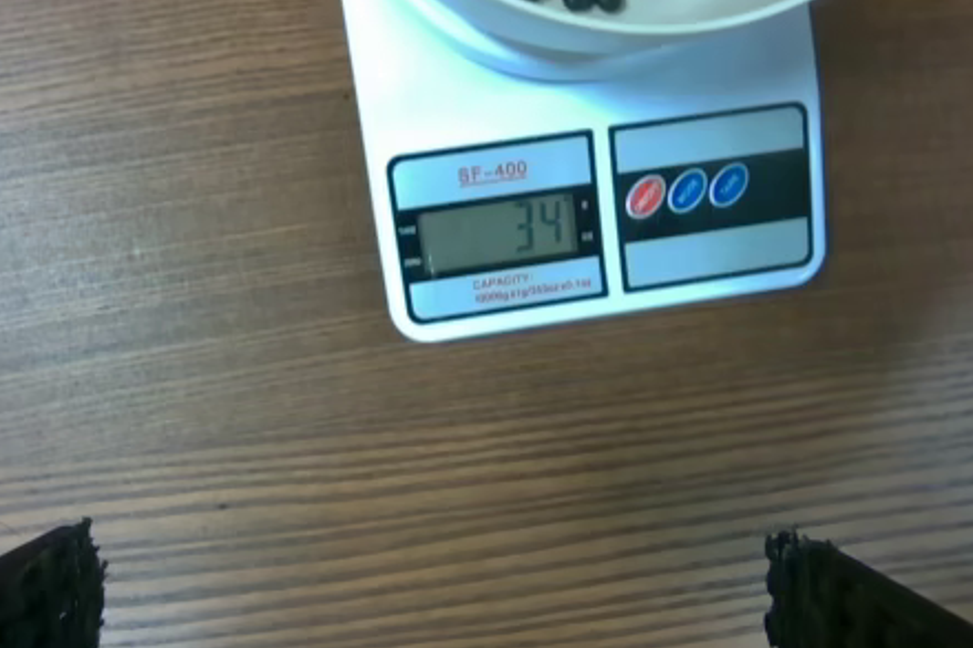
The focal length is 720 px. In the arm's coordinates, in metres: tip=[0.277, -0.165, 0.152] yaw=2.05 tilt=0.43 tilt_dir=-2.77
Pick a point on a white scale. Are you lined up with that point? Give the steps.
White scale: at (609, 195)
Where the gripper would land: (423, 398)
Gap right in the image ≈ 0.060 m
Gap up in the image ≈ 0.070 m
Image right, in the arm's axes = (cos(yaw), sin(yaw)) = (cos(2.05), sin(2.05)) = (-0.461, 0.887)
Image up, in the arm's axes = (-sin(yaw), cos(yaw)) = (-0.887, -0.461)
Move = gap right × image right + gap up × image up = 0.060 × (-0.461, 0.887) + 0.070 × (-0.887, -0.461) = (-0.090, 0.021) m
Goal = tip + move = (0.277, -0.165) + (-0.090, 0.021) = (0.187, -0.144) m
Length of the move = √((-0.090)² + 0.021²) = 0.092 m
Lined up (within 0.02 m)? 0.092 ≥ 0.02, so no
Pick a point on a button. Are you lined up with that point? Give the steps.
Button: at (730, 180)
Where the gripper would land: (423, 398)
Gap right in the image ≈ 0.101 m
Gap up in the image ≈ 0.076 m
Image right, in the arm's axes = (cos(yaw), sin(yaw)) = (cos(2.05), sin(2.05)) = (-0.461, 0.887)
Image up, in the arm's axes = (-sin(yaw), cos(yaw)) = (-0.887, -0.461)
Move = gap right × image right + gap up × image up = 0.101 × (-0.461, 0.887) + 0.076 × (-0.887, -0.461) = (-0.114, 0.055) m
Goal = tip + move = (0.277, -0.165) + (-0.114, 0.055) = (0.163, -0.110) m
Length of the move = √((-0.114)² + 0.055²) = 0.127 m
Lined up (within 0.02 m)? 0.127 ≥ 0.02, so no
